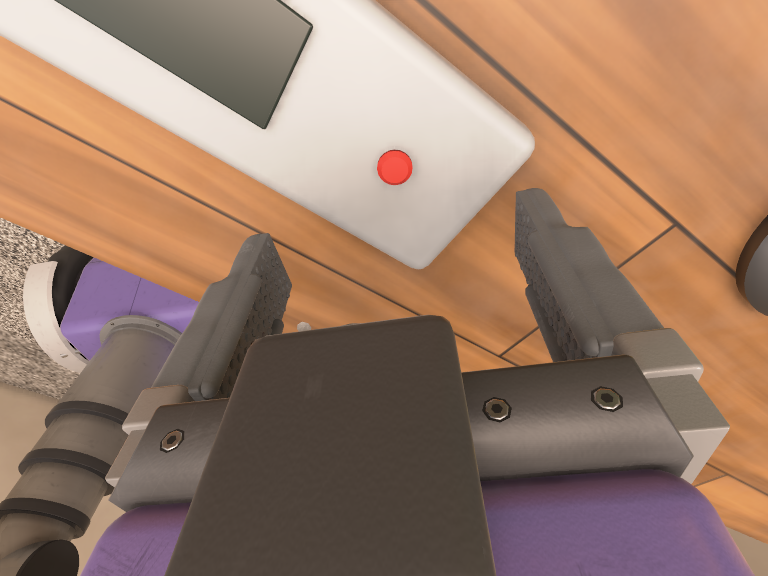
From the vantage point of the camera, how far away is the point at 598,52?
168 millimetres

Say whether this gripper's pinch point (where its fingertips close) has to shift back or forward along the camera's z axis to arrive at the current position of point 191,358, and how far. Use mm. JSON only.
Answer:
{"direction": "back", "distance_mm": 52}

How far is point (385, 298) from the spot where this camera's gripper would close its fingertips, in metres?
0.105

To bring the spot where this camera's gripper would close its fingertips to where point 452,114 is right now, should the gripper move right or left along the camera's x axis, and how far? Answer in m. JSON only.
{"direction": "right", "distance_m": 0.025}

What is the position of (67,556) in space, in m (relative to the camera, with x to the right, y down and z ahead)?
(-0.447, 0.379, 0.549)

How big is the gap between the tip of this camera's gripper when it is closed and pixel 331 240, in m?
0.082

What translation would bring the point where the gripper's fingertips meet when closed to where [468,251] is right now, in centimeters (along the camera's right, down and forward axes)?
(4.7, -0.4, 7.7)

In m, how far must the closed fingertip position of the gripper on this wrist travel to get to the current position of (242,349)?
0.071

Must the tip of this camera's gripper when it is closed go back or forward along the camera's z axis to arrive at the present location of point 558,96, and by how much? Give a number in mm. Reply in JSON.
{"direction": "forward", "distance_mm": 22}

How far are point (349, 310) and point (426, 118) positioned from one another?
0.141 meters

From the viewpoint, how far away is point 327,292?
0.257 m

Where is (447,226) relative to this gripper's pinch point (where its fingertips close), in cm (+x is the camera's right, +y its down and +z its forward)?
(2.8, -1.3, 3.9)

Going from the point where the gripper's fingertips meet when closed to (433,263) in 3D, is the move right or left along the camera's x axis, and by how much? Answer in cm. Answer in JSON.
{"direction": "right", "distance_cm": 2.7}

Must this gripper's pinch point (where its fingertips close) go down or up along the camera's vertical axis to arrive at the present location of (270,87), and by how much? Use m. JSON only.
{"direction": "up", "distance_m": 0.061}

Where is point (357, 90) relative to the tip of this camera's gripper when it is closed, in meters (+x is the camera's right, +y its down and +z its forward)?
(-0.015, -0.061, -0.001)

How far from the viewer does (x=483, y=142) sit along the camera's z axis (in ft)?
0.554

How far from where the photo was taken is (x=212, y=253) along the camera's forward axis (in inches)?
9.36

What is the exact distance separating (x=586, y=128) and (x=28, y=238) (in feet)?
4.767

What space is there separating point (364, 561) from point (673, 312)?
304 millimetres

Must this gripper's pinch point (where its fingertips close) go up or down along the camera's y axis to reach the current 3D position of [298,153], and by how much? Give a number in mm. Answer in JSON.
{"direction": "up", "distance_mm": 41}
